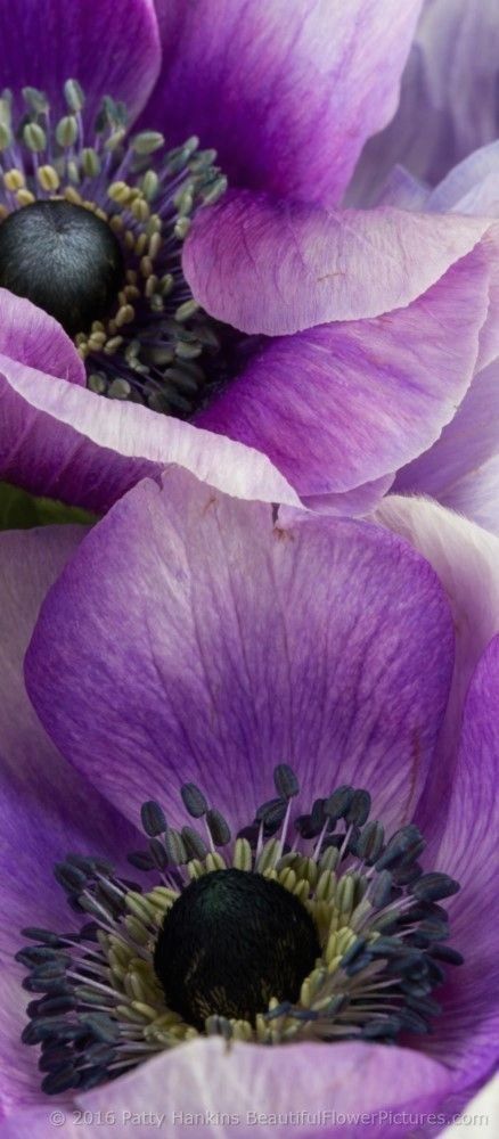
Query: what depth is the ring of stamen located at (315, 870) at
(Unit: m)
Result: Around 0.205 m.
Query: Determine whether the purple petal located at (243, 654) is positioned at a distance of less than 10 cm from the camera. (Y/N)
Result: N.
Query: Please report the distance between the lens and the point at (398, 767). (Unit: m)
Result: Around 0.200 m.
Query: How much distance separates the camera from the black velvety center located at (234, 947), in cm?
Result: Around 18.9 cm.
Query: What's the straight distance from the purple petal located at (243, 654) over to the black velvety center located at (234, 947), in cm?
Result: Around 2.2 cm.
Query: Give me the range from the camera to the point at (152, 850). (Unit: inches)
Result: Around 7.9 in.
